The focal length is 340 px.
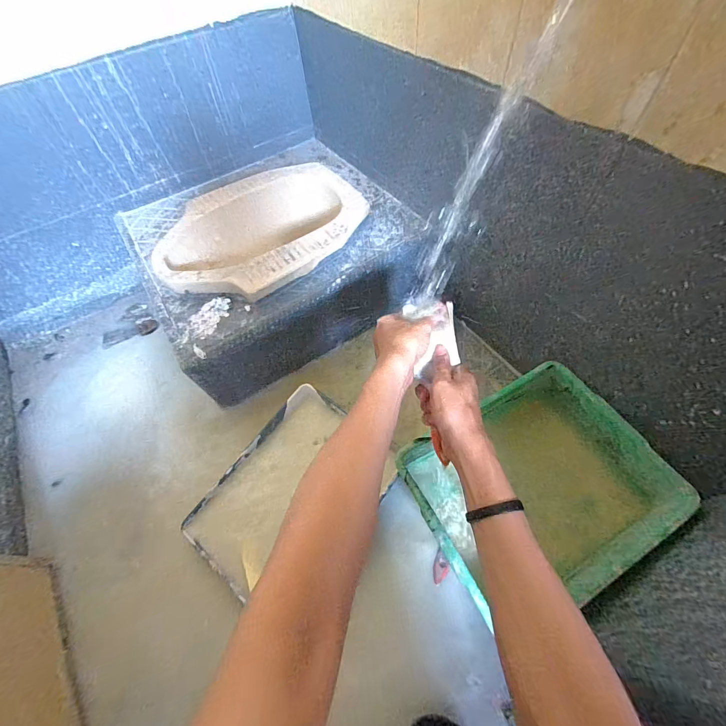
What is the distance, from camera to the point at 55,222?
0.890 meters

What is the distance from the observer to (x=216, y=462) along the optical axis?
30.17 inches

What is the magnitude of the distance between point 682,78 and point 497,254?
1.116 feet

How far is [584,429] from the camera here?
645 mm

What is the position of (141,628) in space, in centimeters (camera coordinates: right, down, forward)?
(-39.6, 47.4, 60.6)

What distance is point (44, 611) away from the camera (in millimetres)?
565

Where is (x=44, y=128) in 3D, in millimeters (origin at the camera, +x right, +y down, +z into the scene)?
(-708, -521, 752)

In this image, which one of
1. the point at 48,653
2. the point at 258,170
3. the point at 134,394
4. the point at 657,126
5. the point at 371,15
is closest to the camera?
the point at 657,126

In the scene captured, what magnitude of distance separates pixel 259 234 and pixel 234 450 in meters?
0.538

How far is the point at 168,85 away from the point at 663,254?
41.68 inches

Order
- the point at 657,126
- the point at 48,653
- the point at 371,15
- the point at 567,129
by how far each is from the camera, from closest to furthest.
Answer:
the point at 657,126 → the point at 567,129 → the point at 48,653 → the point at 371,15

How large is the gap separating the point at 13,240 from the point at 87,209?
19.3 centimetres

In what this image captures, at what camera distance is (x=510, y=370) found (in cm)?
81.5

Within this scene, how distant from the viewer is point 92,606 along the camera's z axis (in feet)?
1.961

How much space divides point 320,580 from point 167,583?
62.4 centimetres

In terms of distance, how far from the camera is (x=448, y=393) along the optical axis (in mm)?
394

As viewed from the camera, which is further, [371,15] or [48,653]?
[371,15]

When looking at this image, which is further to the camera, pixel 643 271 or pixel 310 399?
pixel 310 399

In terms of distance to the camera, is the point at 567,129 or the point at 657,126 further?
the point at 567,129

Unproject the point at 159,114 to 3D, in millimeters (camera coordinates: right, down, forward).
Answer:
(-498, -610, 831)

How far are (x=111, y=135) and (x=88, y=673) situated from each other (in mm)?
1089

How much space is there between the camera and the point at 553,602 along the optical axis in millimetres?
283

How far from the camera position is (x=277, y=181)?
0.848 meters
